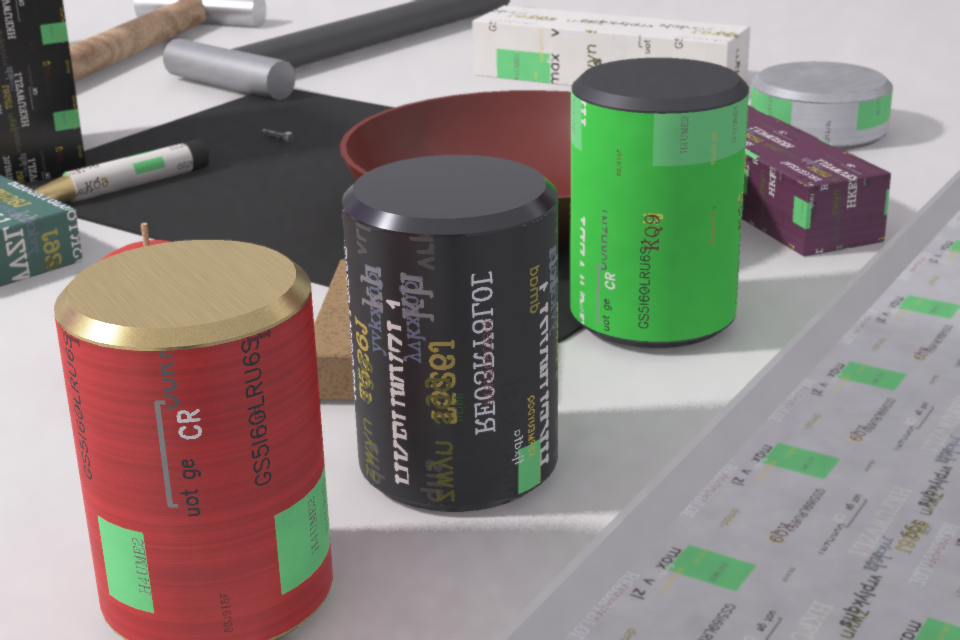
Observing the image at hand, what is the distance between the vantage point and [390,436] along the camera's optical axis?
0.50 meters

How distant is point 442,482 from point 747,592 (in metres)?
1.22

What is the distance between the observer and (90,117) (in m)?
0.97

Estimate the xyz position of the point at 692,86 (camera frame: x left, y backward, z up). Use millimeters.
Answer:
(-87, -595, 95)

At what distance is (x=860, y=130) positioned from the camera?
86.7 cm

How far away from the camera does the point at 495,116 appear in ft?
2.73

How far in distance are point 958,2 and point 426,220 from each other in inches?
35.64

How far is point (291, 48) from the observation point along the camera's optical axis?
104.8 centimetres

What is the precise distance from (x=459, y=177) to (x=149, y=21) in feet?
2.29

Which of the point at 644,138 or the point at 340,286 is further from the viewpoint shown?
the point at 340,286

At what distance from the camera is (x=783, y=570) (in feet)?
5.54

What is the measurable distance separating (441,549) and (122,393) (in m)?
0.14

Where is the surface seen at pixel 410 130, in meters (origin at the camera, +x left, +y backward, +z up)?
(0.039, -0.810, 0.106)

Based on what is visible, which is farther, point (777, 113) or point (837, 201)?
point (777, 113)

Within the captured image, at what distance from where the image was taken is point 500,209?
1.552ft

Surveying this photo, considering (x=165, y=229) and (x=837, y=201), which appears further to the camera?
(x=165, y=229)

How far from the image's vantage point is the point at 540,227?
480 millimetres
